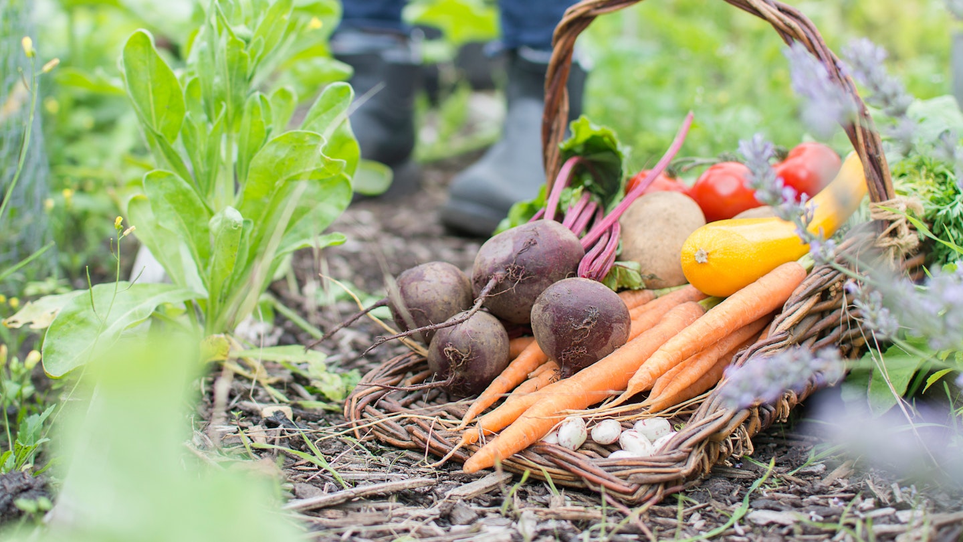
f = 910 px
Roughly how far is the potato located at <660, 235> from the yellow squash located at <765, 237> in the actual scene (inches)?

2.8 in

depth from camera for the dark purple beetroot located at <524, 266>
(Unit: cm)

55.1 cm

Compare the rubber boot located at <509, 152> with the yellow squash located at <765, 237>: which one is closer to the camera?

The yellow squash

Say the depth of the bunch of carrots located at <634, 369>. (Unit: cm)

55.1 cm

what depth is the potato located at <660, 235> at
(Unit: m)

0.607 m

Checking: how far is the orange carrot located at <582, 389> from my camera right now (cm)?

53.3 cm

